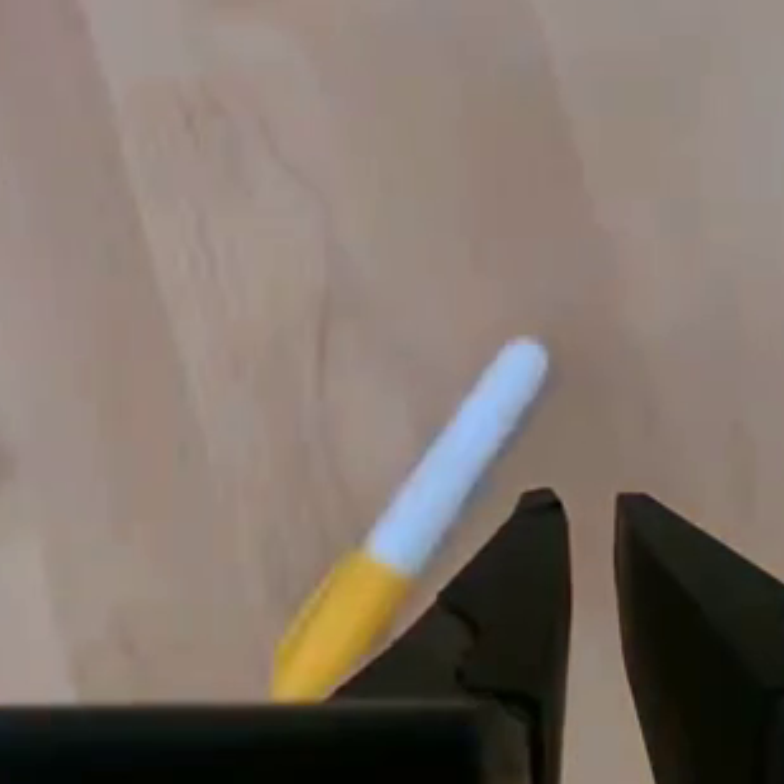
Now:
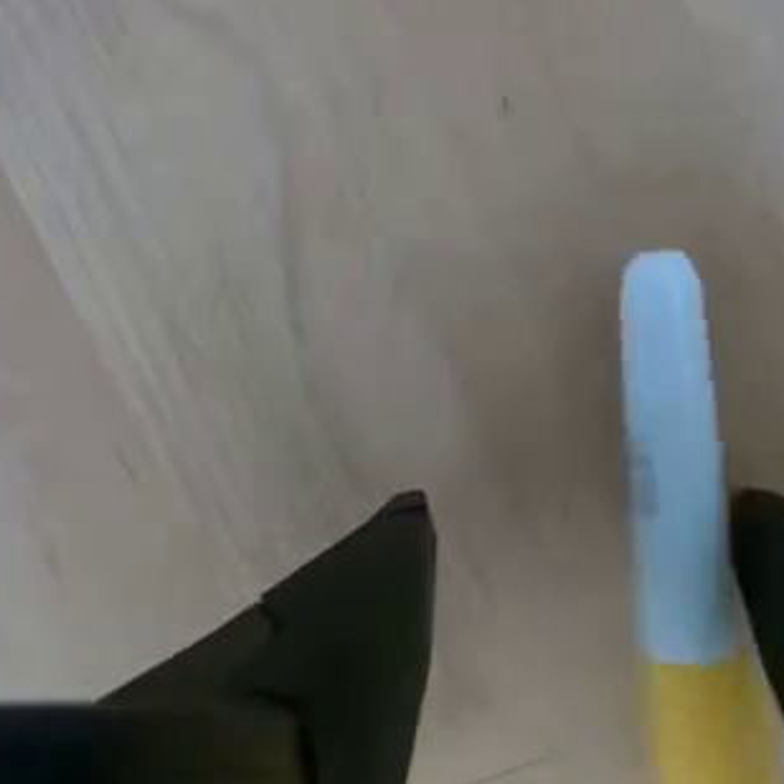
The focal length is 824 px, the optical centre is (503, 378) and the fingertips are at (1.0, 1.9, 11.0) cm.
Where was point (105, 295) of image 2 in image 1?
[196, 336]
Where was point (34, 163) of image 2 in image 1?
[168, 243]
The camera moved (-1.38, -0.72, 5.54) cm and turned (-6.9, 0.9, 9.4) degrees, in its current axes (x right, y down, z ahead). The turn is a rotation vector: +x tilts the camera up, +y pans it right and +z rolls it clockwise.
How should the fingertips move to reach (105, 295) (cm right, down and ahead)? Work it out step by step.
Match in image 1: (196, 336)
Lens distortion: small
With the camera's turn undone = (196, 336) rotated by (6.9, -0.9, -9.4) degrees = (167, 288)
Disparity in x = 167 - 105 = 62 px
Pixels from centre = 167 - 503 = -336 px
Depth = (focal length · move right - pixels from centre · move ahead) / disparity = (824 · (-1.38) - (-336) · 5.54) / 62 = (-1137.12 - (-1861.44)) / 62 = 724.32 / 62 = 11.7 cm
Right of the camera = (x - centre x) · depth / focal length = (105 - 503) · 11.7 / 824 = -5.7 cm
Down from the camera = (y - centre y) · depth / focal length = (295 - 378) · 11.7 / 824 = -1.2 cm
From the fingertips = (right, down, depth) - fingertips = (-5.7, -1.2, 11.7) - (1.0, 1.9, 11.0) = (-6.7, -3.1, 0.7) cm
Between the fingers? no
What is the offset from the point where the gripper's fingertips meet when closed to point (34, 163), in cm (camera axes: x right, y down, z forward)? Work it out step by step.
Match in image 1: (168, 243)
Lens distortion: small
With the camera's turn undone = (168, 243) rotated by (6.9, -0.9, -9.4) degrees = (118, 198)
Disparity in x = 118 - 34 = 84 px
Pixels from centre = 118 - 503 = -385 px
Depth = (focal length · move right - pixels from centre · move ahead) / disparity = (824 · (-1.38) - (-385) · 5.54) / 84 = (-1137.12 - (-2132.9)) / 84 = 995.78 / 84 = 11.9 cm
Right of the camera = (x - centre x) · depth / focal length = (34 - 503) · 11.9 / 824 = -6.8 cm
Down from the camera = (y - centre y) · depth / focal length = (163 - 378) · 11.9 / 824 = -3.1 cm
From the fingertips = (right, down, depth) - fingertips = (-6.8, -3.1, 11.9) - (1.0, 1.9, 11.0) = (-7.8, -5.0, 0.9) cm
Between the fingers? no
